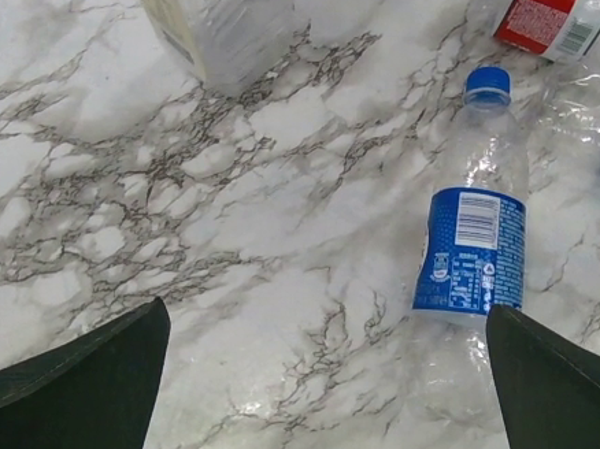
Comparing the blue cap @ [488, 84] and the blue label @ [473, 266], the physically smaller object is the blue cap.
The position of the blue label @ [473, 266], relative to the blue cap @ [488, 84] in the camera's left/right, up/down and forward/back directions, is 2.1 cm left, 12.1 cm down and 4.4 cm back.
